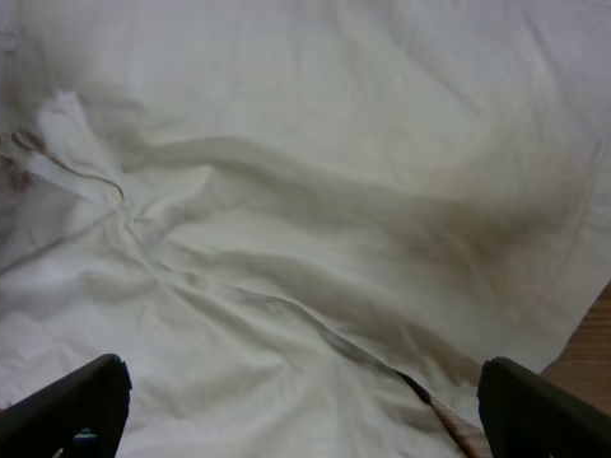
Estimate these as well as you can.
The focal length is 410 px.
[INFO] point x=275, y=43 distance to camera: 278 mm
[INFO] point x=69, y=160 depth estimate: 356 mm
[INFO] camera-nearest of point x=61, y=327 and point x=232, y=181: point x=232, y=181
[INFO] greater camera distance (point x=260, y=239, point x=518, y=424): point x=260, y=239
[INFO] measured distance point x=232, y=181 to point x=518, y=424: 256 mm
[INFO] camera depth of point x=260, y=372: 319 mm
[INFO] point x=260, y=372 / point x=61, y=327 distance: 208 mm
